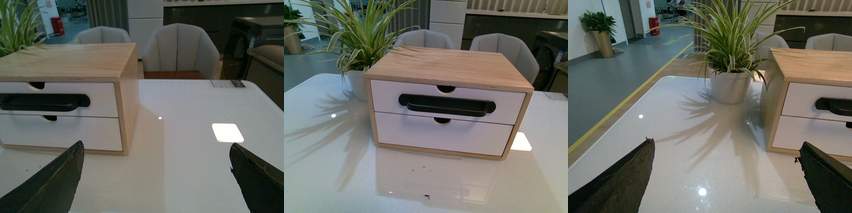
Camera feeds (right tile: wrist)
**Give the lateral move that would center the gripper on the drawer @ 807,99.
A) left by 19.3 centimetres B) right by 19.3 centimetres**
B

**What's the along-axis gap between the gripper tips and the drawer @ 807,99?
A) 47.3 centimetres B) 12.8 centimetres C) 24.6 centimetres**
C

